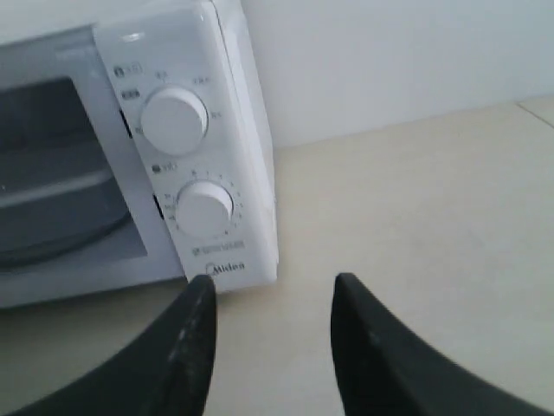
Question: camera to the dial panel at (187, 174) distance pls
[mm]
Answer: ~336 millimeters

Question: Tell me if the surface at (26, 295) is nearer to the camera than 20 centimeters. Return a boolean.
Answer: false

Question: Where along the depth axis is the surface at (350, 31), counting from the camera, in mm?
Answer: ~608 millimeters

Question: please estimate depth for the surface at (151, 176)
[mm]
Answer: ~337 millimeters

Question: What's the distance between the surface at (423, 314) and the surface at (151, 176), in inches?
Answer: ~9.8 inches

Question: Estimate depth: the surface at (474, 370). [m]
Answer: ~0.302 meters

